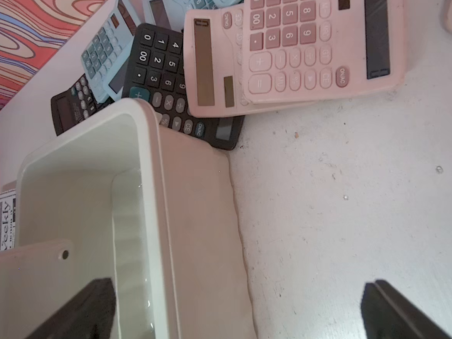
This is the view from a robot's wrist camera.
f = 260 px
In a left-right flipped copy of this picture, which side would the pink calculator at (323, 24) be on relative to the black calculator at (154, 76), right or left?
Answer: left
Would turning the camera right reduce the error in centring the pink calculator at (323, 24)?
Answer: yes
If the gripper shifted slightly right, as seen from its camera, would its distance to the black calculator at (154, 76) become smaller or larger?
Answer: larger
